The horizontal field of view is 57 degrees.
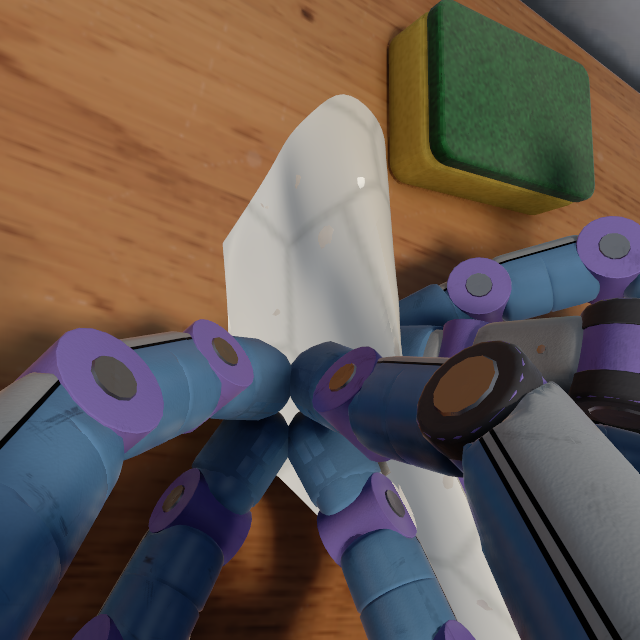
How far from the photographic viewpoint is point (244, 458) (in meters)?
0.158

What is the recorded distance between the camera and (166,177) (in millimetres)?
189

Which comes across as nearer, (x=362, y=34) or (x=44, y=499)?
(x=44, y=499)

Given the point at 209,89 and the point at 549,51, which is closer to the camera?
the point at 209,89

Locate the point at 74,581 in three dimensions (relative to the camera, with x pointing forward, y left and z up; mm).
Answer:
(163, 68, -73)

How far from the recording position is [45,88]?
17.2 centimetres

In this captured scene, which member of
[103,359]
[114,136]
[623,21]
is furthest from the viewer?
[623,21]

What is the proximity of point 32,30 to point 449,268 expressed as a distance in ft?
0.572

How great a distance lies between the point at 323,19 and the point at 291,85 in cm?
3.5

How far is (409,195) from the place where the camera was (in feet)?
0.804

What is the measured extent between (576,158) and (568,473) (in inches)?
8.70

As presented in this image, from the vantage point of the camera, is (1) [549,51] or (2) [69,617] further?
(1) [549,51]

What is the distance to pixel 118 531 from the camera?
17.0 cm

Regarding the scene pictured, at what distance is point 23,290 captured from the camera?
0.163m

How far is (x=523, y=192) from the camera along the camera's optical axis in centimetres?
25.1

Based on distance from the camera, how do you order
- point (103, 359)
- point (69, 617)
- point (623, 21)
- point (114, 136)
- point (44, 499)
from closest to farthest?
point (44, 499) → point (103, 359) → point (69, 617) → point (114, 136) → point (623, 21)

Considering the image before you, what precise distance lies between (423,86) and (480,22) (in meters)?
0.037

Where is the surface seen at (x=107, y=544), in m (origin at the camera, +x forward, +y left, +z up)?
(0.168, 0.061, -0.065)

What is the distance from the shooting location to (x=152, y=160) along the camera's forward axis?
187 millimetres

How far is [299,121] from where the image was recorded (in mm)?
219

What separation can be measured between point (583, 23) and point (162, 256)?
28.3 centimetres

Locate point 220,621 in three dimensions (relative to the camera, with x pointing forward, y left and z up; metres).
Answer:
(0.184, 0.031, -0.095)

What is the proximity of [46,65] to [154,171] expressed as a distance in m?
0.042
